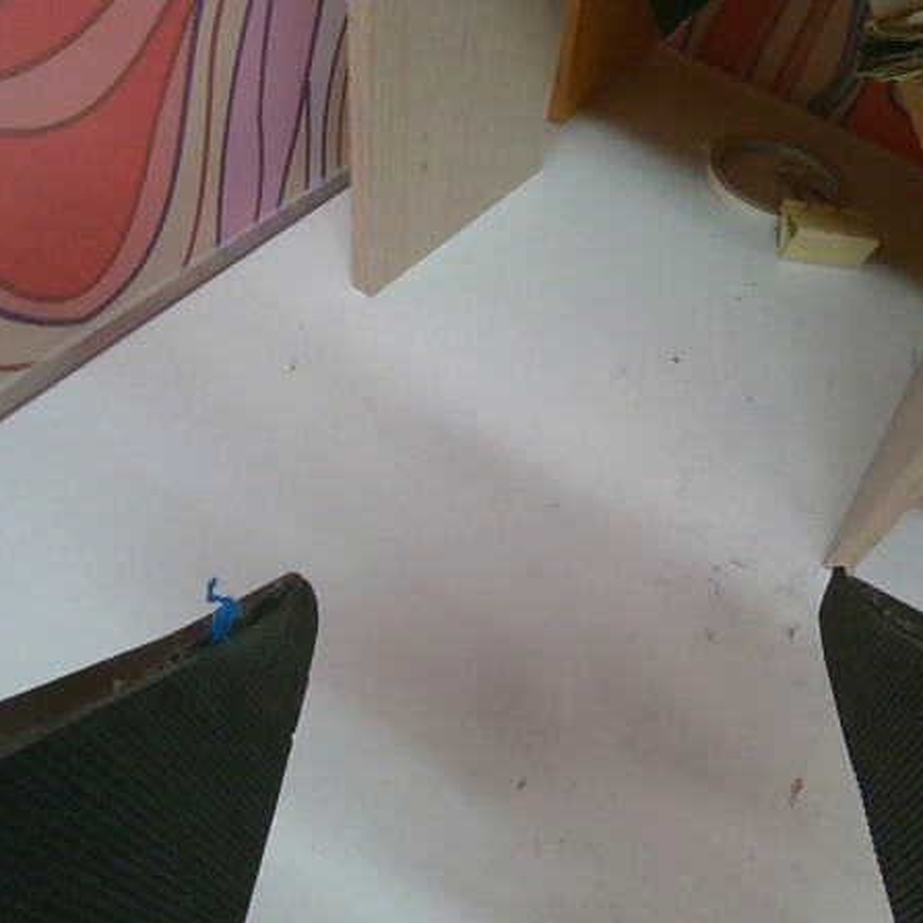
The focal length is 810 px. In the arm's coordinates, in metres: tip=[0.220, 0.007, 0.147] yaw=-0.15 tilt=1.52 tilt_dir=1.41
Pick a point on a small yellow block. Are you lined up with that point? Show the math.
Small yellow block: pixel (820, 236)
Where the gripper would land if lowered vertically: (481, 810)
Gap right in the picture ≈ 0.168 m
Gap up in the picture ≈ 0.316 m
Picture right, in the arm's axes = (cos(yaw), sin(yaw)) = (cos(-0.15), sin(-0.15)) = (0.989, -0.149)
Picture up, in the arm's axes = (-sin(yaw), cos(yaw)) = (0.149, 0.989)
Move = gap right · picture right + gap up · picture up = 0.168 · (0.989, -0.149) + 0.316 · (0.149, 0.989) = (0.213, 0.287) m
Goal = tip + move = (0.220, 0.007) + (0.213, 0.287) = (0.433, 0.294) m
Distance to move = √(0.213² + 0.287²) = 0.357 m
Lined up (within 0.02 m)? 0.357 ≥ 0.02, so no
